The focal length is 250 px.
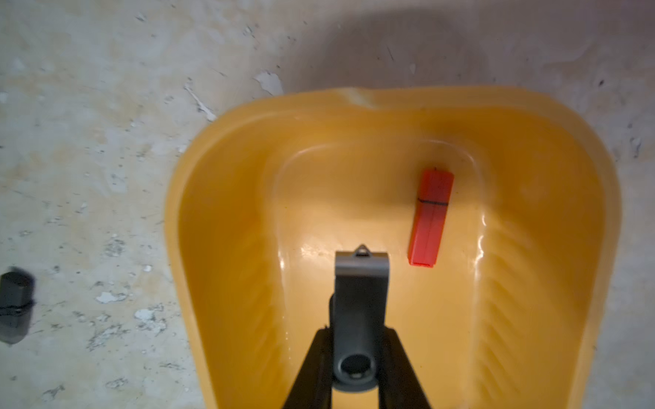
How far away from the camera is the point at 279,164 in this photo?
5.84 inches

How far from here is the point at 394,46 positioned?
0.429ft

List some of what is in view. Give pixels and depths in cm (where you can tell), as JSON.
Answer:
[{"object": "storage box", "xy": [197, 199]}, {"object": "red drive", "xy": [432, 219], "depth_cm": 14.0}, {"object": "grey swivel drive", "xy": [360, 288], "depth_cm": 7.2}, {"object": "black drive", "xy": [11, 307]}]

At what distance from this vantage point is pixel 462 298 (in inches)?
6.24

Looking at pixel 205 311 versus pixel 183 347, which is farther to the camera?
pixel 183 347

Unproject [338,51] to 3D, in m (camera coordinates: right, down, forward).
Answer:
(0.007, -0.078, 0.135)

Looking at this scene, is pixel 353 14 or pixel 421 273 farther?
pixel 421 273

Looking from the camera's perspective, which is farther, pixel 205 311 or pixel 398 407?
pixel 205 311

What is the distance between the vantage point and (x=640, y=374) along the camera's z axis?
163mm

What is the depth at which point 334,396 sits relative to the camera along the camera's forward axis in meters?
0.063

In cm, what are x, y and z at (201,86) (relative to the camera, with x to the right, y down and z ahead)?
(-7.2, -6.3, 14.7)

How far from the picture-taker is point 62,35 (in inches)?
5.87

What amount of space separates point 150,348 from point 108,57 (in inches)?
7.43

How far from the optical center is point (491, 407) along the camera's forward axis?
155mm

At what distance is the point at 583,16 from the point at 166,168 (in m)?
0.246

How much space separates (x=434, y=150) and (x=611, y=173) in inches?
2.89

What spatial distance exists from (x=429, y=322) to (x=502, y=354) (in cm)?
4.3

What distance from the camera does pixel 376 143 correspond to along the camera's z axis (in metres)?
0.139
